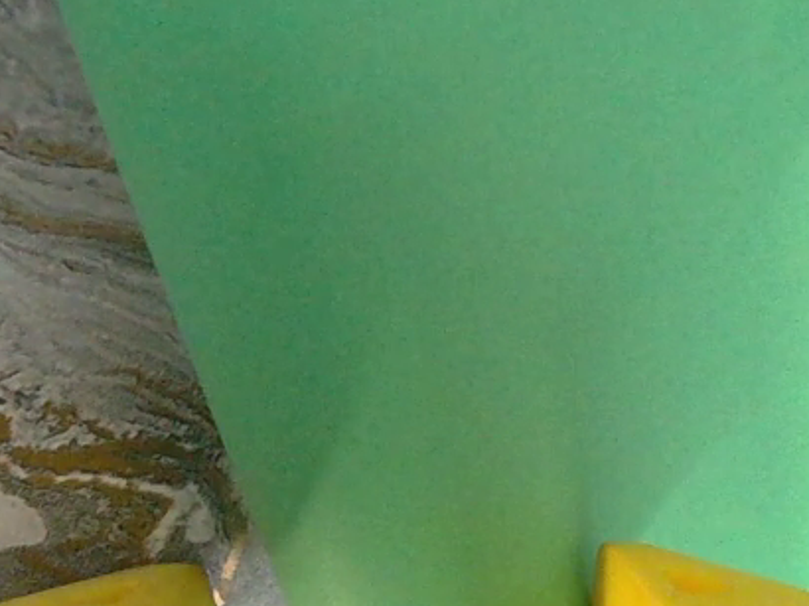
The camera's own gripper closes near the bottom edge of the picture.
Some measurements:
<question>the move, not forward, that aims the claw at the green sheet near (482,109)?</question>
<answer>Move 9 millimeters right and 55 millimeters up.</answer>
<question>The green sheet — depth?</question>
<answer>I'd estimate 79 millimeters.</answer>
